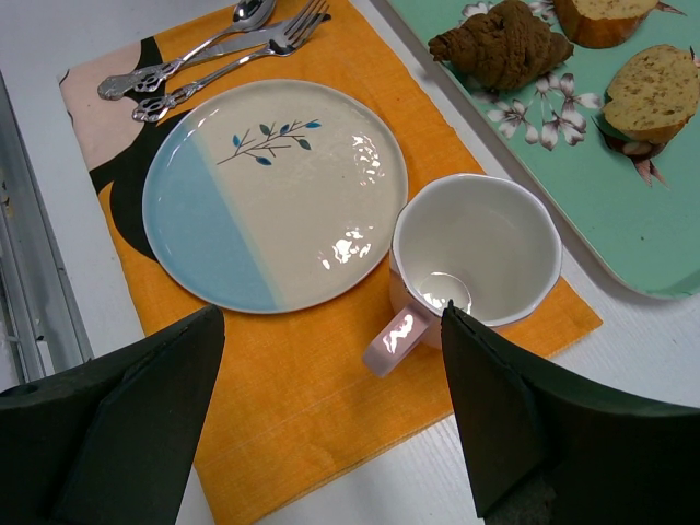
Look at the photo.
Q1. Can you tell me which is farther away, the point at 78,419 or the point at 228,80?
A1. point at 228,80

Q2. Tell me the distance from the camera to the point at 176,245. Answer in inches. Digits only.
A2. 13.0

Q3. Say how far the point at 74,411 is from the point at 477,146. Answer in inches. Digits only.
A3. 14.1

Q4. How much farther from the viewer is the point at 477,146 than the point at 528,407? Answer in inches. Digits only.
A4. 11.1

